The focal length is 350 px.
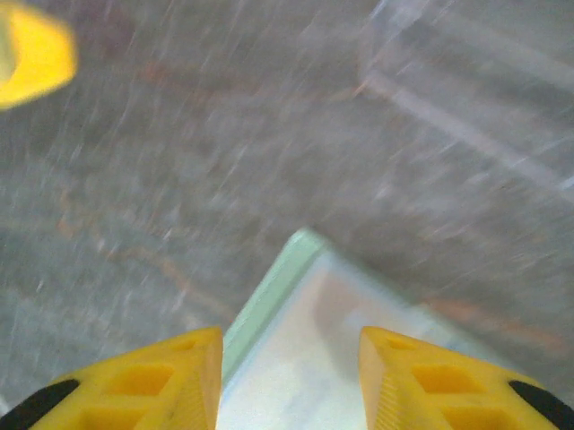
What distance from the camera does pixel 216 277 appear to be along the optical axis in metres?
0.17

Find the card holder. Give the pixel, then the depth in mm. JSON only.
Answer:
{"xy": [300, 345], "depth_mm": 145}

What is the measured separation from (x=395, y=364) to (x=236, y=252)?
0.11 m

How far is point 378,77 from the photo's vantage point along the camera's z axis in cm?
16.8

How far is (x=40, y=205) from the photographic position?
0.20m

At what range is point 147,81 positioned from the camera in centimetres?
20.1

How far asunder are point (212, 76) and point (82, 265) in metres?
0.12

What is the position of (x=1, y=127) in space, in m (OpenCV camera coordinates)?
(-0.184, -0.054, 0.221)

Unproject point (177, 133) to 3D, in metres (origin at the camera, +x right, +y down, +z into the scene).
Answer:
(-0.061, -0.043, 0.189)

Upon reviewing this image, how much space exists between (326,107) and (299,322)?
0.333 feet

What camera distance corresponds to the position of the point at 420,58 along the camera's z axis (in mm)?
164

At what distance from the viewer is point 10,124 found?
22.0cm

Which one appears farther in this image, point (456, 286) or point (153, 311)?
point (153, 311)

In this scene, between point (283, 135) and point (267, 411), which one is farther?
point (283, 135)

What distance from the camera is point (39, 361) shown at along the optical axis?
18.2 cm

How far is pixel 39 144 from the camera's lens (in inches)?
8.31

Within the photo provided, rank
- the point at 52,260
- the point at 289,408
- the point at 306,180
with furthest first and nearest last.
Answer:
1. the point at 52,260
2. the point at 306,180
3. the point at 289,408

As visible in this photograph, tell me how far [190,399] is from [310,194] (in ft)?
0.37
